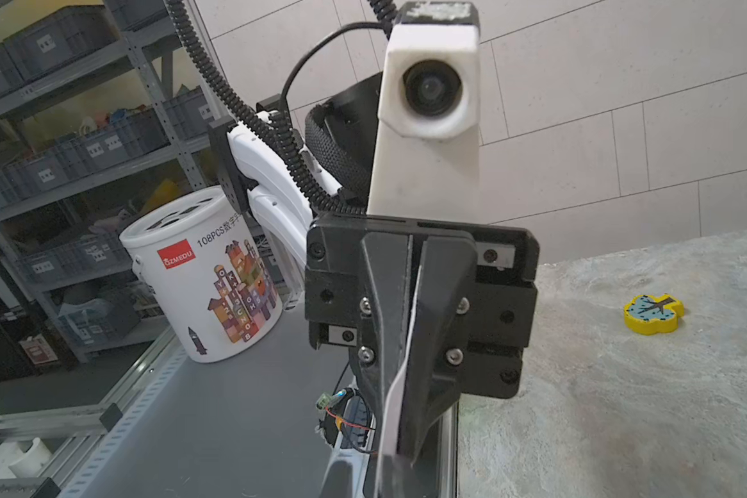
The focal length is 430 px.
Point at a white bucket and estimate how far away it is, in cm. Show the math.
Location: (189, 243)
Edge pixels: (168, 203), (241, 350)
Apparent size = √((241 − 168)² + (350 − 203)²) = 164 px
Physical size ≈ 26.5 cm
Distance from the camera = focal length × physical size ÷ apparent size = 430 × 26.5 ÷ 164 = 69.5 cm
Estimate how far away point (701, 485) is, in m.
0.327
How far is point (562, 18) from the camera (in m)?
0.560
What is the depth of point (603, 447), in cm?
37.7
